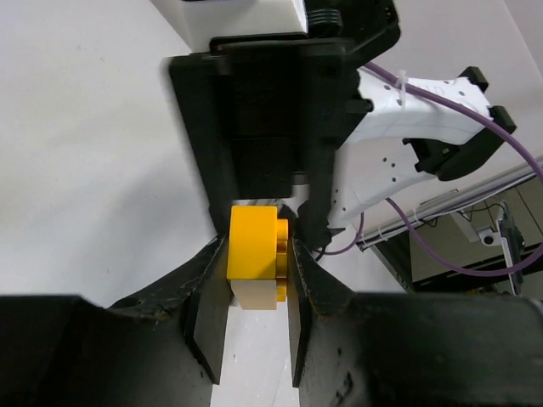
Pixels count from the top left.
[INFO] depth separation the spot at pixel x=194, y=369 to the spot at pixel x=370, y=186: 0.44 metres
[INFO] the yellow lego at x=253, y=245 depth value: 0.13 metres
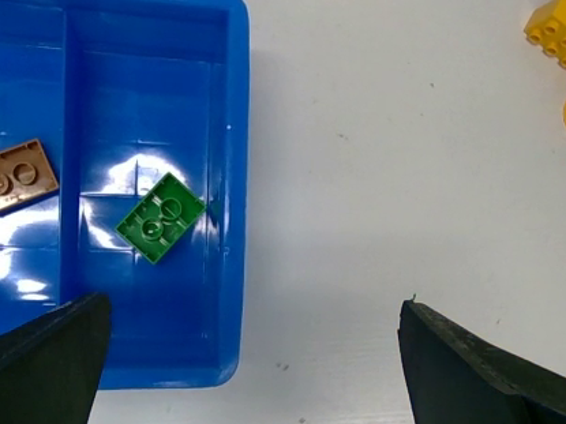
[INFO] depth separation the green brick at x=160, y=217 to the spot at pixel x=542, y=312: 0.08 metres
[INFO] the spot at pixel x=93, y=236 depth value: 0.33 metres
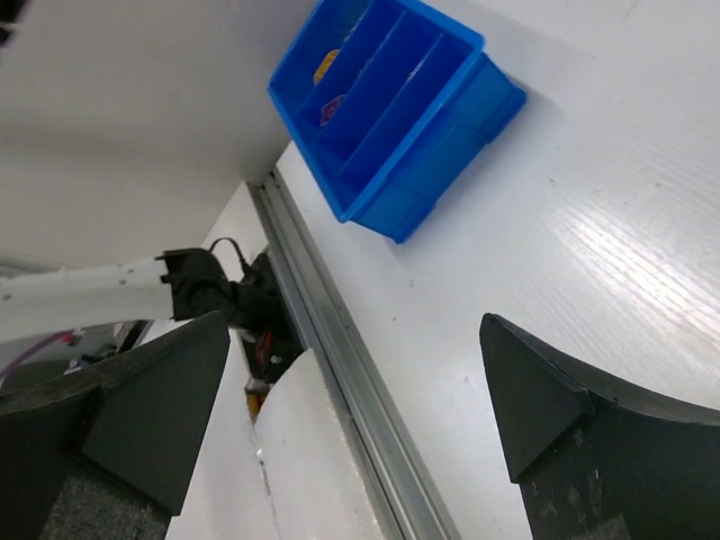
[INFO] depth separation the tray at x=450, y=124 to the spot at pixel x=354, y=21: 0.23 metres
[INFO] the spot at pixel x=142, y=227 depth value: 0.78 metres
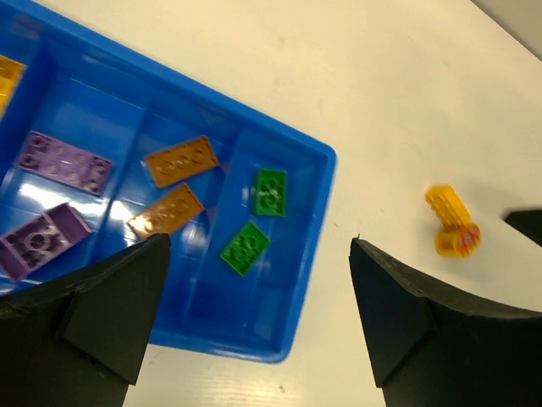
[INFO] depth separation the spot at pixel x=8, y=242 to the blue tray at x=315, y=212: 0.07 metres
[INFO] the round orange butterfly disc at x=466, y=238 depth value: 0.47 metres
